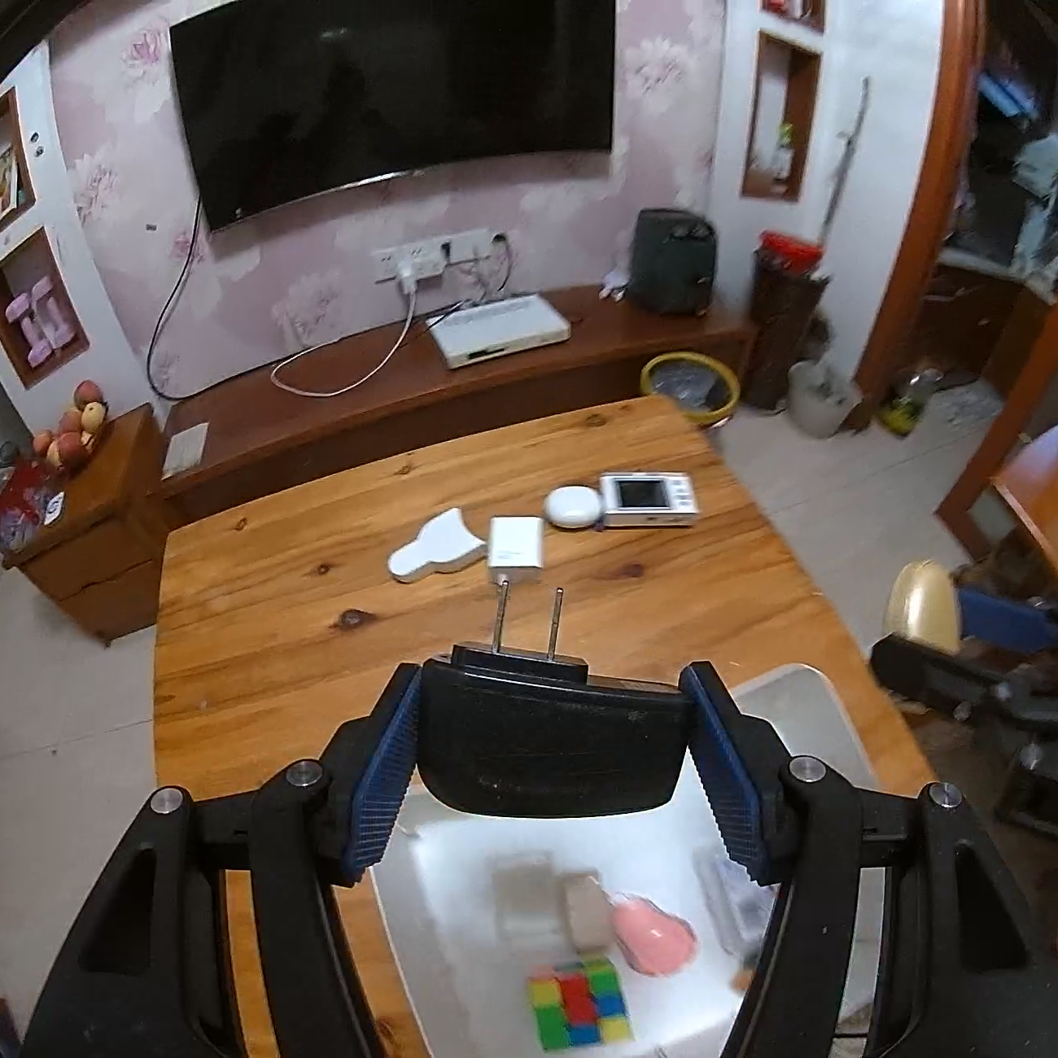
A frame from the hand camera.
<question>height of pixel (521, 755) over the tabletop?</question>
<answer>26.9 cm</answer>
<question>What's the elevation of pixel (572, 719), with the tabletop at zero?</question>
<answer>27.4 cm</answer>
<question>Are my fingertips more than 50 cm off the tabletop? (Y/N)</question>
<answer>N</answer>
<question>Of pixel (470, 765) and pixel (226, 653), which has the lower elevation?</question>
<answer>pixel (226, 653)</answer>
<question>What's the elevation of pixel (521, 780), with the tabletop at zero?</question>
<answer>26.5 cm</answer>
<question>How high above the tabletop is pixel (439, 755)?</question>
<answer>26.8 cm</answer>
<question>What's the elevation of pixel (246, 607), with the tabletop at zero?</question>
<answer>0.0 cm</answer>
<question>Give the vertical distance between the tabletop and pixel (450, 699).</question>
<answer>27.6 cm</answer>
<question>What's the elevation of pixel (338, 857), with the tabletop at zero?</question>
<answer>29.3 cm</answer>
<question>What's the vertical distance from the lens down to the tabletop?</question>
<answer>36.9 cm</answer>
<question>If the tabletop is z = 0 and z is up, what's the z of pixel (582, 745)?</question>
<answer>27.0 cm</answer>
